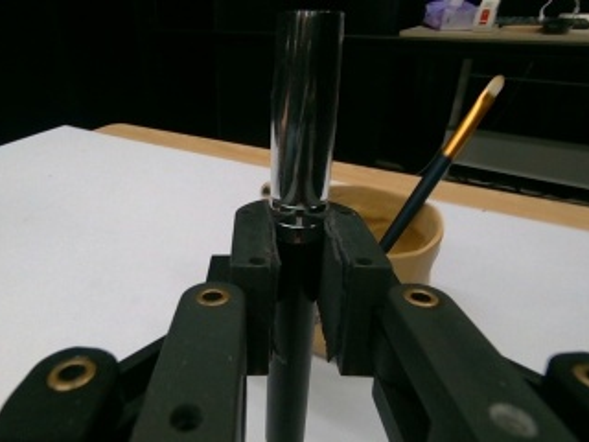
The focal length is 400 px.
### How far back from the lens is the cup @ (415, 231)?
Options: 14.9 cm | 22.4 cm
22.4 cm

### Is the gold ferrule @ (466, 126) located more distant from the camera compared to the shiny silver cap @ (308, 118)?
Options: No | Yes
Yes

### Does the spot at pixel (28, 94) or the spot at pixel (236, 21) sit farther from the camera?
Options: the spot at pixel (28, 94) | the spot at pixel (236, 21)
the spot at pixel (236, 21)

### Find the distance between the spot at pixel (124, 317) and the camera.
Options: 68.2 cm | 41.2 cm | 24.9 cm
24.9 cm

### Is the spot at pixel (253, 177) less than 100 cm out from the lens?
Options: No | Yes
Yes

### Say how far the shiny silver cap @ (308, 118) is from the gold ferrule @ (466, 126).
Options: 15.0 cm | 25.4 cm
15.0 cm

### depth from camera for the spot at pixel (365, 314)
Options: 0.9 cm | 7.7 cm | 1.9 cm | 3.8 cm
7.7 cm

